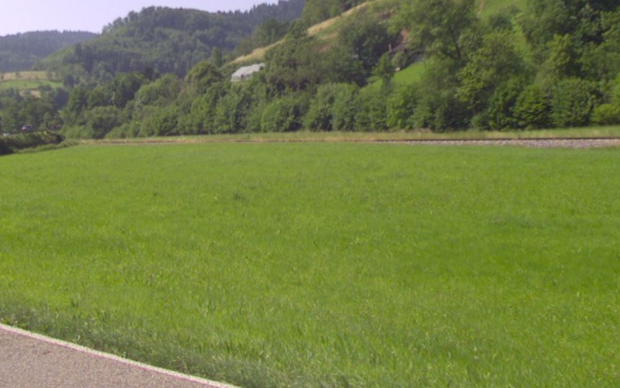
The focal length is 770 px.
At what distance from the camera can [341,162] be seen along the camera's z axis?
4802cm

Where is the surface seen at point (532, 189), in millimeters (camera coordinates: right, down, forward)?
(7641, -208, 28878)

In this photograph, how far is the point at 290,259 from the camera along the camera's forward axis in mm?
17275

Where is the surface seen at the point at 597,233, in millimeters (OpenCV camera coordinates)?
(6423, 824, 19059)

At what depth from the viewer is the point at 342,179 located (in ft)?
121

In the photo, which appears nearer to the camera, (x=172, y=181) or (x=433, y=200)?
(x=433, y=200)

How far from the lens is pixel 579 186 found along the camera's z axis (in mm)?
28810

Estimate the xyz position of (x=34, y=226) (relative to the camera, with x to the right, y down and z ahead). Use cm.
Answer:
(-880, 105, 2384)

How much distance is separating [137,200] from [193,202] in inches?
138

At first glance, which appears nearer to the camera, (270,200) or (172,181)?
(270,200)

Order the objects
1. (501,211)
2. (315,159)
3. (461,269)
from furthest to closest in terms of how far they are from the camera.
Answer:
(315,159), (501,211), (461,269)

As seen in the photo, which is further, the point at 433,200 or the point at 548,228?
the point at 433,200

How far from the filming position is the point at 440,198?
89.2 feet

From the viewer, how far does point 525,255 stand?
1663 centimetres

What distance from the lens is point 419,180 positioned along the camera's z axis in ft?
111

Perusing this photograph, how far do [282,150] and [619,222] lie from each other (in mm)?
43274

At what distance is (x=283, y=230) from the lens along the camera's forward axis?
21.9 meters

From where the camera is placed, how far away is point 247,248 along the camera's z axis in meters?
19.0

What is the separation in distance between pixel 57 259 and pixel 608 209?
49.2 feet

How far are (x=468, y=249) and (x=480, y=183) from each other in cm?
1430

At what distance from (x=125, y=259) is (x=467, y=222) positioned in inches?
382

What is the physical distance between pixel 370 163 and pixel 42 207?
833 inches

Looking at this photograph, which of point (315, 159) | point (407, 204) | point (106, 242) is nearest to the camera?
point (106, 242)
